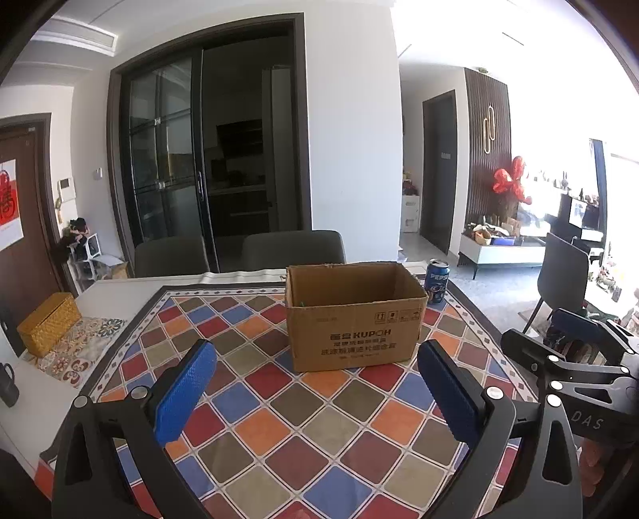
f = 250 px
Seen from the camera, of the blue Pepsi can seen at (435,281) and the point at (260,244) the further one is the point at (260,244).
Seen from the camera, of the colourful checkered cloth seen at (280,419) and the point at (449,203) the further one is the point at (449,203).
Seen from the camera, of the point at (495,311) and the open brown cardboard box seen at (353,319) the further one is the point at (495,311).
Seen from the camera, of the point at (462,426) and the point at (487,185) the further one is the point at (487,185).
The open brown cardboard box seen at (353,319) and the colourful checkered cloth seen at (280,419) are 0.7 feet apart.
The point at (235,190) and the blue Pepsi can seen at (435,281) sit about 10.8 feet from each other.
